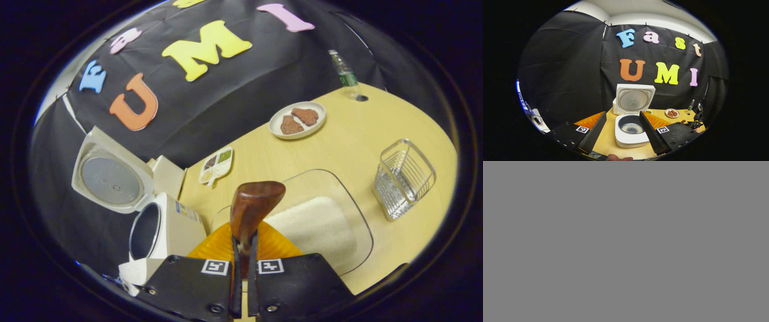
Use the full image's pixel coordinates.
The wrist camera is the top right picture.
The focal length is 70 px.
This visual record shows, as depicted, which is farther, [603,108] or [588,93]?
[603,108]

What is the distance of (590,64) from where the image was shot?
2.316 feet

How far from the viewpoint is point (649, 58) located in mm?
798

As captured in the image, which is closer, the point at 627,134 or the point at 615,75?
the point at 627,134

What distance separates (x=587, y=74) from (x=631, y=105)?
22.90 inches

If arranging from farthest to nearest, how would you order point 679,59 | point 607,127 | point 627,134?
point 679,59 → point 607,127 → point 627,134

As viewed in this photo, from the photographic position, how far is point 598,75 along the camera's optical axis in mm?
825

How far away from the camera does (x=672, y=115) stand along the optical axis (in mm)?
537

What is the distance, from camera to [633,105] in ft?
1.452

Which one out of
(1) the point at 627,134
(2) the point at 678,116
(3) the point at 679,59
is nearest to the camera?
(1) the point at 627,134

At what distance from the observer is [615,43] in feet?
2.713

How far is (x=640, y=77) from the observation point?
850mm

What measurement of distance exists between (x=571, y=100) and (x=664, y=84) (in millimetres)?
1074

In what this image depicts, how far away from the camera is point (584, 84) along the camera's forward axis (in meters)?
0.671

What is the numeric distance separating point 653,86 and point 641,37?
0.785 metres

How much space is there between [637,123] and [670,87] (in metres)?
0.651

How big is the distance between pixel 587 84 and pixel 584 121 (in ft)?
2.346

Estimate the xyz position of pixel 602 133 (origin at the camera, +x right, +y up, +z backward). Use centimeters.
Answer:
(-16.1, -40.7, -35.0)

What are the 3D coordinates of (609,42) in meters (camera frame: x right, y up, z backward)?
(-0.228, 0.599, -0.821)

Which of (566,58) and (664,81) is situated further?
(664,81)

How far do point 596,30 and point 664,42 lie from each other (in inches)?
35.46

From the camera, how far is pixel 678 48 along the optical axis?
2.166ft

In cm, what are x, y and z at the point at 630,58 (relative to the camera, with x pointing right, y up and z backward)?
(6.1, 31.4, -83.8)
